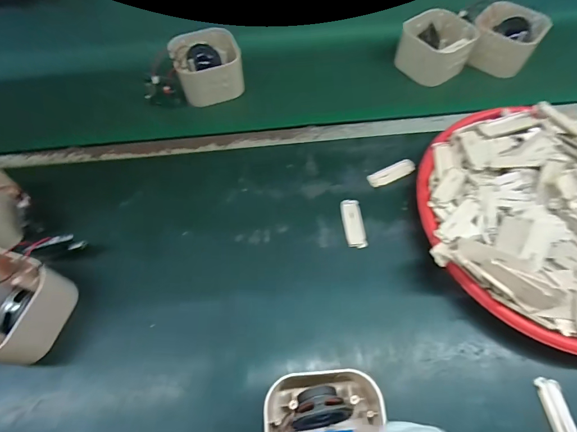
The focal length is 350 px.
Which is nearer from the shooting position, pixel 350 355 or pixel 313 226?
pixel 350 355

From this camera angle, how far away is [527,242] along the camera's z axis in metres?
0.313

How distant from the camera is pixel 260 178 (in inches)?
16.77

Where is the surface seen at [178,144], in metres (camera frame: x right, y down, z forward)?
(-0.146, -0.095, 0.463)

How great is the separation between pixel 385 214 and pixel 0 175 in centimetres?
42.4

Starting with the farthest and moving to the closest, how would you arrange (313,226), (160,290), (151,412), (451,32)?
(451,32)
(313,226)
(160,290)
(151,412)

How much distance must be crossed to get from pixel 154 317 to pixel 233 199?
0.506 feet

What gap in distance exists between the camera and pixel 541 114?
39.6 cm

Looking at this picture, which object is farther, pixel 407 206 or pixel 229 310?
pixel 407 206

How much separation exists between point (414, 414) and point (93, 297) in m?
0.327

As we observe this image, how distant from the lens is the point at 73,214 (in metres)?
0.392

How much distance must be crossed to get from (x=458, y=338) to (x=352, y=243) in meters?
0.137

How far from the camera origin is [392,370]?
0.324m

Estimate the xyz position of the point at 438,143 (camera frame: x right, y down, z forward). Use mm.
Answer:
(176, -85, 409)

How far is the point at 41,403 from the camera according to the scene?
313 millimetres

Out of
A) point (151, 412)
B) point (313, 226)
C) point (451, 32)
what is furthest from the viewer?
point (451, 32)

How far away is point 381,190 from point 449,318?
160 millimetres

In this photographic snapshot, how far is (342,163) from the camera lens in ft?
1.425

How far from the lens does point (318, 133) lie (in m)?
0.459

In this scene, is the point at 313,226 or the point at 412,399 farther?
the point at 313,226

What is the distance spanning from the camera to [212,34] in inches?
19.78

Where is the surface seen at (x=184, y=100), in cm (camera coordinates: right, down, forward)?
(-14.9, -16.5, 49.9)

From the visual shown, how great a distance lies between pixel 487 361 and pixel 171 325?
306mm
